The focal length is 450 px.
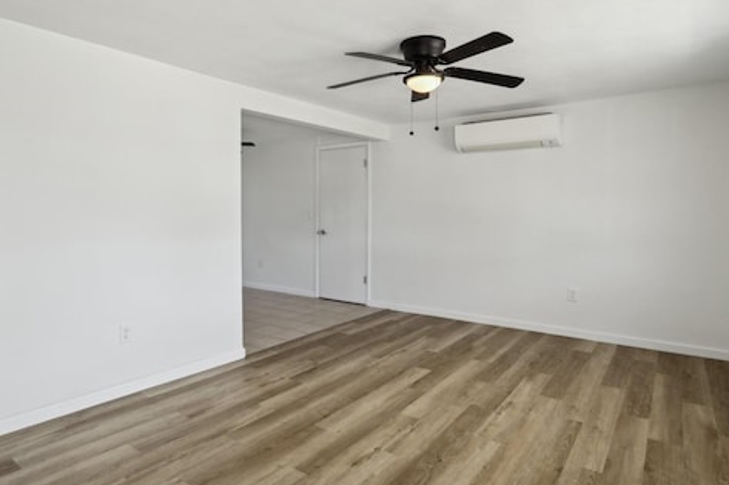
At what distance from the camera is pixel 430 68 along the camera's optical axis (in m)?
2.71

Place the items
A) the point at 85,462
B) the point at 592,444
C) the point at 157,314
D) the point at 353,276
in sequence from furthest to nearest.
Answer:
the point at 353,276 > the point at 157,314 > the point at 592,444 > the point at 85,462

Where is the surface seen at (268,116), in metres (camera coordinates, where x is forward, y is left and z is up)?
(3.98, 0.87, 1.15)

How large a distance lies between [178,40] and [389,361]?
9.43ft

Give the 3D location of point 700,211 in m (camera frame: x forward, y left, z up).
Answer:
(4.13, -2.81, 0.27)

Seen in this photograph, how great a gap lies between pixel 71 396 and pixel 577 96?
4.71 m

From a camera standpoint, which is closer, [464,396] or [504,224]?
[464,396]

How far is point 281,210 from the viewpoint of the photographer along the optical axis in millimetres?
6715

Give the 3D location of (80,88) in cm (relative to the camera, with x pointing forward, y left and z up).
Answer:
(263, 177, 96)

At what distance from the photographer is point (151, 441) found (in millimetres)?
2434

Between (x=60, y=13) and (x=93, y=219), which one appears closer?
(x=60, y=13)

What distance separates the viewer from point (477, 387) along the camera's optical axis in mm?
3355

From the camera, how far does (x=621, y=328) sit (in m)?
4.51

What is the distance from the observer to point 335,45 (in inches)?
110

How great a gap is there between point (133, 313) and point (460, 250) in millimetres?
3512

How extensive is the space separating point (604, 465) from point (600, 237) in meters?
2.62

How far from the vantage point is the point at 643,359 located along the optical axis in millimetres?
4094

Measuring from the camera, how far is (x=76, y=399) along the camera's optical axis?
272 centimetres

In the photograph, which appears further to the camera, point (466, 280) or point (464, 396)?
point (466, 280)

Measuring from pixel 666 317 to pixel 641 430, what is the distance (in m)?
1.90

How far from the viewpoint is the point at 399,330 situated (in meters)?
4.83

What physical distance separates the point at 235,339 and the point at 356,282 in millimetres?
2519

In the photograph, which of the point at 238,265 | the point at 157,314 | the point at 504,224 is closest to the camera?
the point at 157,314
